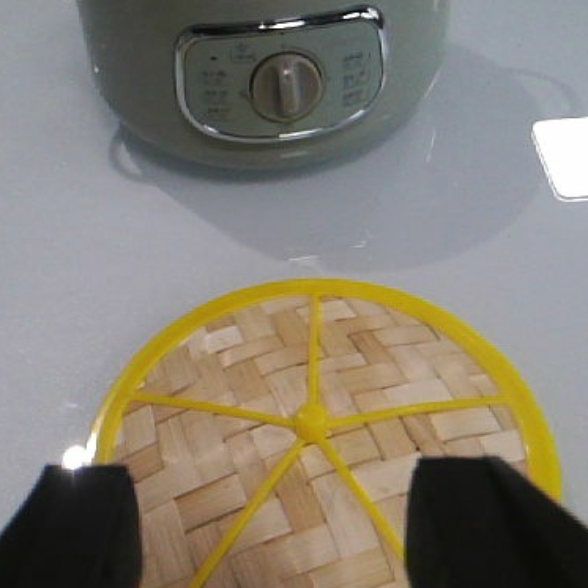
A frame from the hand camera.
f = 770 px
the central knob at (287, 85) vs the woven bamboo lid at (275, 420) nearer = the woven bamboo lid
width of the central knob at (287, 85) = 4 cm
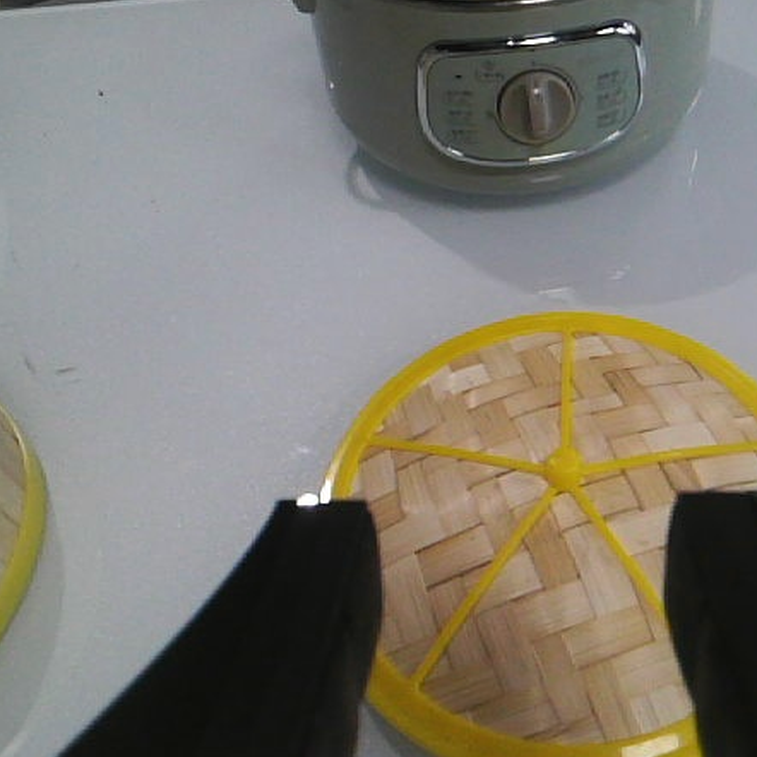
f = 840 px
the woven bamboo lid at (519, 461) vs the central knob at (535, 110) nearer = the woven bamboo lid
